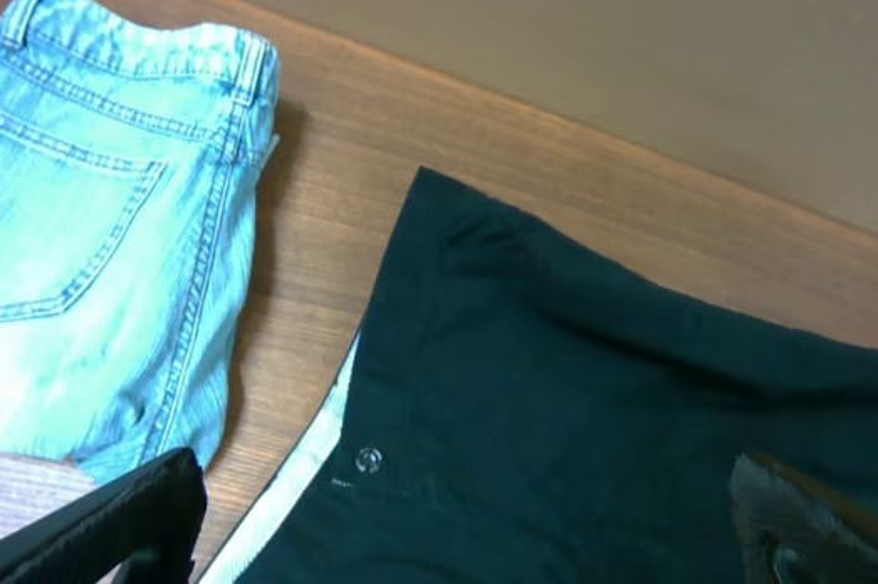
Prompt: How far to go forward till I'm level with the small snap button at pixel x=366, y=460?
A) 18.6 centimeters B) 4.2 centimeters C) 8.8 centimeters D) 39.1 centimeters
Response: A

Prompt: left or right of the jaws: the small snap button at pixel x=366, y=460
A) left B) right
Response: A

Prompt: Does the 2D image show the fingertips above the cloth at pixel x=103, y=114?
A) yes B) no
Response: B

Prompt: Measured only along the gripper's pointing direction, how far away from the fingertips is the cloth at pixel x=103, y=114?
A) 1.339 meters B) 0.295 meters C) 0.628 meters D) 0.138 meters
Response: B

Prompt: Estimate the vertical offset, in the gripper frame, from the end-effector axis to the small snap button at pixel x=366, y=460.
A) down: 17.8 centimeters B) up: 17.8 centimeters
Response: A

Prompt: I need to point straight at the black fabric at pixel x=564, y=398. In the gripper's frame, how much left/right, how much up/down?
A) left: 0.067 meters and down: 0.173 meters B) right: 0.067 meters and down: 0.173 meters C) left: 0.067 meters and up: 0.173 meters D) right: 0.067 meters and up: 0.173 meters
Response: B

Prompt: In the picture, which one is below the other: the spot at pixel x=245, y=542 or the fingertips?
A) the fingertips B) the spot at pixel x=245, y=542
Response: B

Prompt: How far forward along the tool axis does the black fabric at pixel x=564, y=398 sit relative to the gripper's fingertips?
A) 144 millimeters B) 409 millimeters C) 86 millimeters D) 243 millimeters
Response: D

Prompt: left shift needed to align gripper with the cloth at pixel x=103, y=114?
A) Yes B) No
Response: A

